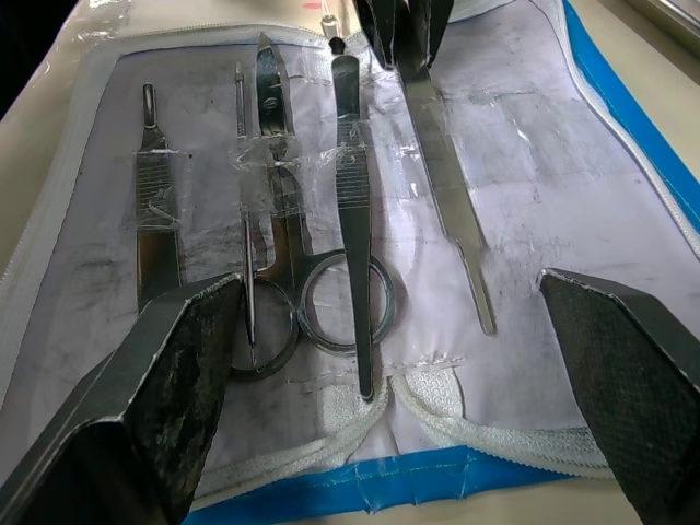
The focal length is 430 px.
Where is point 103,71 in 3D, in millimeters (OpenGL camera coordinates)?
(-87, 66, -148)

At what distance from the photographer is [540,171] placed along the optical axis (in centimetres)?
11.7

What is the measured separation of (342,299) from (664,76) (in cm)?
13.4

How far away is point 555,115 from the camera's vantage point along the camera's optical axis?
0.423 ft

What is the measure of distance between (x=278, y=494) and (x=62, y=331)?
0.061 meters

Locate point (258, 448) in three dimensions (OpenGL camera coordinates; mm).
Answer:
(-18, -38, -85)

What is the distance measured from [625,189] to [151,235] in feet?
0.413

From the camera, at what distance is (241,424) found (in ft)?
0.288

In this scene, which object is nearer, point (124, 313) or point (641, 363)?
point (641, 363)

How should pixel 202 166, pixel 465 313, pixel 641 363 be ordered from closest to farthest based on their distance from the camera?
pixel 641 363, pixel 465 313, pixel 202 166

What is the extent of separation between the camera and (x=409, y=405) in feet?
0.285

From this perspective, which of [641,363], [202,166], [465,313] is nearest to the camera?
[641,363]

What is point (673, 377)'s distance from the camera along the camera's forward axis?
0.192ft

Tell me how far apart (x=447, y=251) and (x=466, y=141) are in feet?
0.128

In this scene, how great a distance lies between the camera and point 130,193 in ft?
0.392

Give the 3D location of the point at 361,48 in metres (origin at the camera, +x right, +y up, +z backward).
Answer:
(0.004, 0.076, -0.153)

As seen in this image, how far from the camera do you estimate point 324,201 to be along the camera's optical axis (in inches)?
4.57

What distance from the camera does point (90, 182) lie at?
0.397 ft

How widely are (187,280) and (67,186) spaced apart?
5.1 cm

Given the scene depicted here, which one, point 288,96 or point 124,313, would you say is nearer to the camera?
point 124,313

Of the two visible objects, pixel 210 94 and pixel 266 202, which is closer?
pixel 266 202

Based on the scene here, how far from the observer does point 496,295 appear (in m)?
0.100
